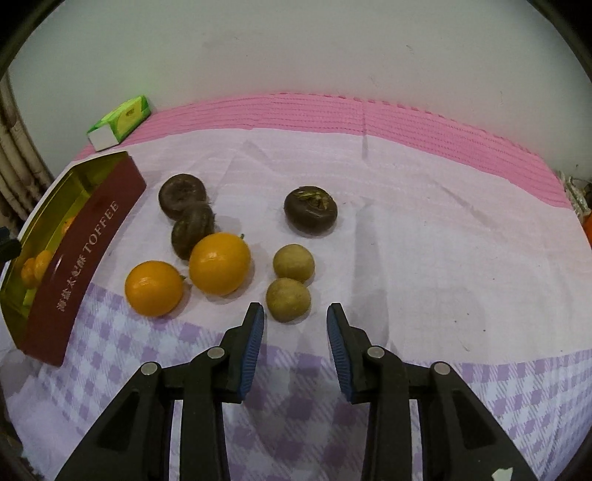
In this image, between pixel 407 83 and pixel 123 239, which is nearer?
pixel 123 239

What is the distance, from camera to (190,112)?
34.0 centimetres

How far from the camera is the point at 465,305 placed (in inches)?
4.86

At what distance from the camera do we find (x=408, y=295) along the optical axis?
0.433ft

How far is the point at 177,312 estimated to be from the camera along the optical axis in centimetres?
13.5

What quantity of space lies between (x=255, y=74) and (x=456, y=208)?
0.38 metres

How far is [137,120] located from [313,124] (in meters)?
0.40

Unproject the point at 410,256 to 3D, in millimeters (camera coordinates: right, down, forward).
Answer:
(83, 4, 149)

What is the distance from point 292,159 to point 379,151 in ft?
0.32

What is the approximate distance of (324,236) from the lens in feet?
0.54

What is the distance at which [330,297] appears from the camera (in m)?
0.14

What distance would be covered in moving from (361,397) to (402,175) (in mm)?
202

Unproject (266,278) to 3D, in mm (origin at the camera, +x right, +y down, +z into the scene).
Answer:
(-18, 18, 147)

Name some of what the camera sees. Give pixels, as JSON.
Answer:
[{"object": "dark red outer wall", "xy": [85, 258]}]

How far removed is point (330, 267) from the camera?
149 millimetres

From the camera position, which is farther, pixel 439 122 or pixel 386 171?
pixel 439 122

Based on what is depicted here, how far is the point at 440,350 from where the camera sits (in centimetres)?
10.8

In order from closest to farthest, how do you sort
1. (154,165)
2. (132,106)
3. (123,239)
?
(123,239)
(154,165)
(132,106)
